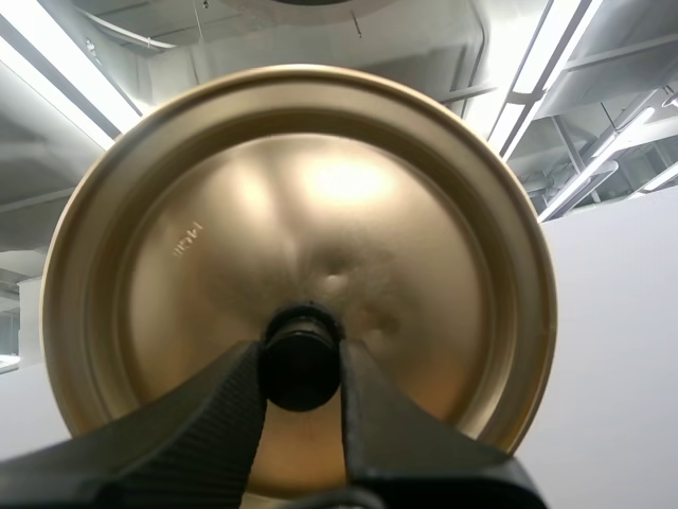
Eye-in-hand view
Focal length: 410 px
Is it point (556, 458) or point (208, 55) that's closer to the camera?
point (556, 458)

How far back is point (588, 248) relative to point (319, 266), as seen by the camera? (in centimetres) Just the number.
30.8

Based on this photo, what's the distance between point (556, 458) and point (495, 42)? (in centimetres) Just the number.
212.4

